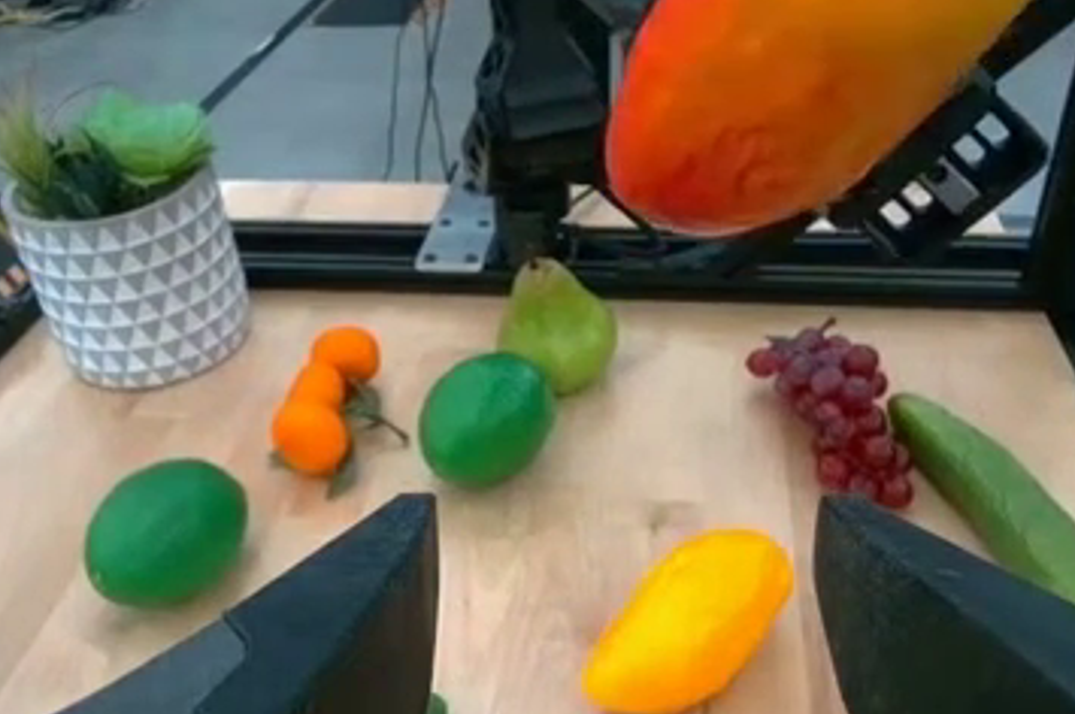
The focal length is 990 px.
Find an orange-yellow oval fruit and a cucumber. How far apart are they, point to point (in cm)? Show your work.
Orange-yellow oval fruit: at (834, 7), depth: about 17.2 cm
Cucumber: at (1015, 515), depth: about 47.7 cm
Offset in the image plane: about 22.6 cm
Depth offset = 47.7 - 17.2 = 30.5 cm
Straight-line distance = sqrt(offset in the image plane^2 + depth offset^2) = sqrt(22.6^2 + 30.5^2) = 38.0 cm
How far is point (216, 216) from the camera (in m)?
0.635
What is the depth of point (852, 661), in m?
0.095
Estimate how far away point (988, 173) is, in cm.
30.1
